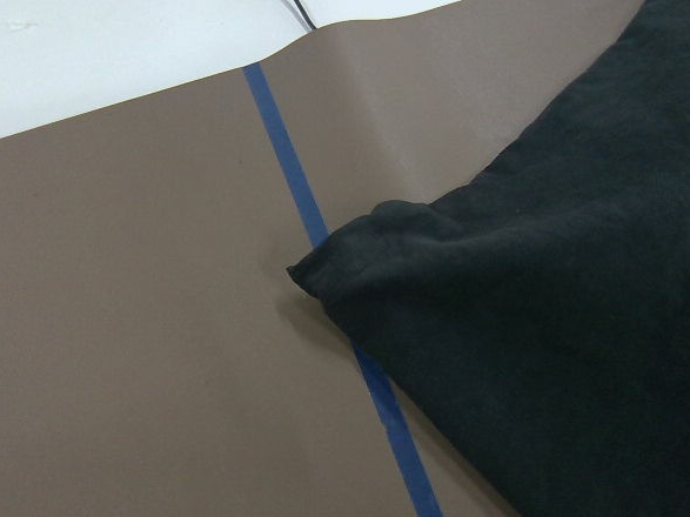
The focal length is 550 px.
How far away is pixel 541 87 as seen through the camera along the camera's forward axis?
31.4 cm

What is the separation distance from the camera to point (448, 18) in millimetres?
332

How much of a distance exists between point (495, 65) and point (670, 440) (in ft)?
0.708

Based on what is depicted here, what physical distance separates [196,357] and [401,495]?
0.364 feet

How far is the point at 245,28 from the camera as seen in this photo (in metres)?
0.456

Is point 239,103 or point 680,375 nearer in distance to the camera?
point 680,375

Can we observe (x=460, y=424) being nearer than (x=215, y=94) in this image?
Yes

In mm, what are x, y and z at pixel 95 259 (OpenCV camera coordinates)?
(-125, 0, 274)

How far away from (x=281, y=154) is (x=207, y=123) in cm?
4.6

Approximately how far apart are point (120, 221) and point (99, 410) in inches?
3.73

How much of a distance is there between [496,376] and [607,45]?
217 millimetres

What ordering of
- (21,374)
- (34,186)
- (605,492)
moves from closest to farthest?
(605,492) → (21,374) → (34,186)

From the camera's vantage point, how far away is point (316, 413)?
24.7 cm

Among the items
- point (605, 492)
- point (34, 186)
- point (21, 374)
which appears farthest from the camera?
point (34, 186)

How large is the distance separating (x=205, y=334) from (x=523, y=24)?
25.8 cm

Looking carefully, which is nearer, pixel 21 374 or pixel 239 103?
pixel 21 374

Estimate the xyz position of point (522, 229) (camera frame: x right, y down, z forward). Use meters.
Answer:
(0.083, -0.013, 0.254)

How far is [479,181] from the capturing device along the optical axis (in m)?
0.290

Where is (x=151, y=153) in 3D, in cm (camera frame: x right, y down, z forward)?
(-10.5, -5.7, 29.6)

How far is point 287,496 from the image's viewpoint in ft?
0.767

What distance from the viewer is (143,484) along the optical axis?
23.6 cm

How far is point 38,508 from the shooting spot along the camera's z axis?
232 millimetres

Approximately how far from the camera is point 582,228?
0.819 ft
